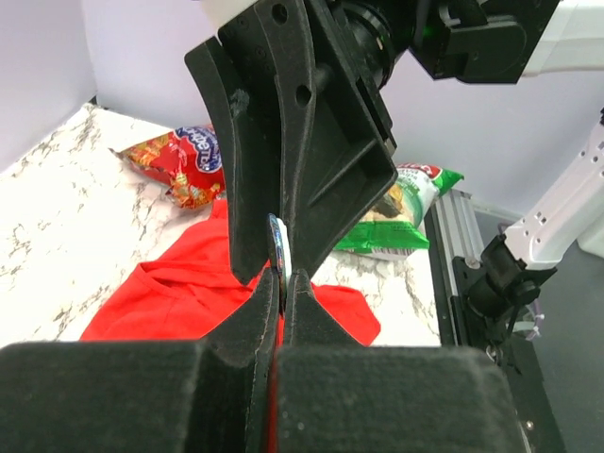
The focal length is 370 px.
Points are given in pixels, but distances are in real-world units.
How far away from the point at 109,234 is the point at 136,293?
137 millimetres

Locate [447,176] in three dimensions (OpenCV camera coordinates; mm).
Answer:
(261, -98, 670)

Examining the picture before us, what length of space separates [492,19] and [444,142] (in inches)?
22.11

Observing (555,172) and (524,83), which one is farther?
(555,172)

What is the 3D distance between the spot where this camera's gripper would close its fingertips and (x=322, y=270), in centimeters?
44.4

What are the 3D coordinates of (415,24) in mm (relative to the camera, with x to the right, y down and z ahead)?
(71, -132, 234)

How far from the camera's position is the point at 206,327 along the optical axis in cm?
43.6

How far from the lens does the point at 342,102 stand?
0.172 metres

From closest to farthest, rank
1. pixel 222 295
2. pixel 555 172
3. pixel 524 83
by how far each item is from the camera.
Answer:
1. pixel 222 295
2. pixel 524 83
3. pixel 555 172

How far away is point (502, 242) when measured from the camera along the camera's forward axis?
0.531 metres

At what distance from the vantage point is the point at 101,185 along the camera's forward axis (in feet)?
1.941

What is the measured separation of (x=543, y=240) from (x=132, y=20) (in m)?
0.747

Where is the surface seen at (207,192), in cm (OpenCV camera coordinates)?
(-15.5, -6.1, 59.0)

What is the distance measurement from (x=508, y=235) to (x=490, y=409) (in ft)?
1.851

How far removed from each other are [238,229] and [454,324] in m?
0.525

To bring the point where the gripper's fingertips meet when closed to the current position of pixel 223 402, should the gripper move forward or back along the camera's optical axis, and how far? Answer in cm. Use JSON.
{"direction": "back", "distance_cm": 10.2}

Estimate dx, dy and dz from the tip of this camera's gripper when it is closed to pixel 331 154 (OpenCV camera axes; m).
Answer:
(0.019, -0.055, 0.026)

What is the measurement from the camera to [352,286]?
0.582 meters

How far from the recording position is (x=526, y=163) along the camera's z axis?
75.7 centimetres

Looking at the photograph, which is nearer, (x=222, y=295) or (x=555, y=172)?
(x=222, y=295)

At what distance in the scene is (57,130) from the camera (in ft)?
2.144

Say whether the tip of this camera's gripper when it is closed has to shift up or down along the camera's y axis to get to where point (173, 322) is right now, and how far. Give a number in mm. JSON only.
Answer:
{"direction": "down", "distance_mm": 87}

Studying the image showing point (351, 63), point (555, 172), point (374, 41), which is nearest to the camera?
point (351, 63)

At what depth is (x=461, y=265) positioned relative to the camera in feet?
2.175

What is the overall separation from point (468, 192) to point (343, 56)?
0.754 metres

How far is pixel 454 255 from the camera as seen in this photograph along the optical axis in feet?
2.266

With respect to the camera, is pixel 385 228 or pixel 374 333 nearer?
pixel 374 333
